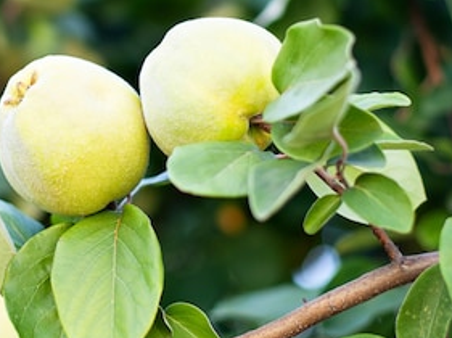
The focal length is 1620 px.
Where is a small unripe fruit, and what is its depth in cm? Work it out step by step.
Pixel: (71, 136)
Endpoints: (24, 66), (113, 200)
Apparent span = √((113 − 24)² + (200 − 66)²) = 161 px
Real span ≈ 7.4 cm
Distance from the camera = focal length × real span / apparent span = 1620 × 7.4 / 161 = 74.5 cm
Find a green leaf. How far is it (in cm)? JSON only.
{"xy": [108, 285], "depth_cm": 72.7}
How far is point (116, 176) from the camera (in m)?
0.749
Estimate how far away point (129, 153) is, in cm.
75.2
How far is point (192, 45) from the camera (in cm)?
74.1
